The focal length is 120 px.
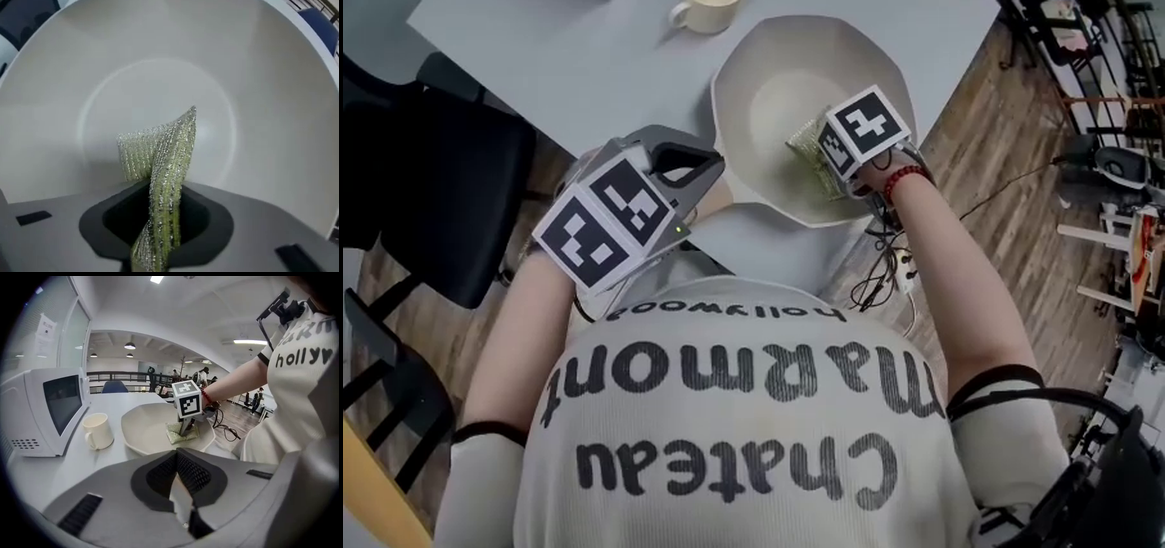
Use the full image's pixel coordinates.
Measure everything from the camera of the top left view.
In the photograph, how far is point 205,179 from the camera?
127mm

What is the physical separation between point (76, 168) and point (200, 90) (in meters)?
0.175

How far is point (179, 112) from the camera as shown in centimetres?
13.1

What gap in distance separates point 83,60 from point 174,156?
0.156m

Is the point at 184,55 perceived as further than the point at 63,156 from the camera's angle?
Yes

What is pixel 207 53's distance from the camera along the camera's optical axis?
119mm

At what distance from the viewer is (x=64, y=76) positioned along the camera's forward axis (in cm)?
9.8

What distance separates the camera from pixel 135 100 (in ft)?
0.430

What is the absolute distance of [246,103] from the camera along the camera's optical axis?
0.122 m

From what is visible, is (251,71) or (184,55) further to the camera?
(184,55)

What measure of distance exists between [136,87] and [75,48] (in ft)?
0.310

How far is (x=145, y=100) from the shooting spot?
0.132 meters

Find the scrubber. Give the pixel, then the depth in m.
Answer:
[168,153], 0.099 m

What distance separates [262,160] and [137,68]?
0.198m

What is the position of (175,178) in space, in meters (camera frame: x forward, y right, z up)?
(0.092, 0.005, -0.033)

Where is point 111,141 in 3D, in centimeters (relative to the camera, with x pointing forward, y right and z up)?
(12.3, -6.6, -0.8)

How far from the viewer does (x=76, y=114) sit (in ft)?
0.382
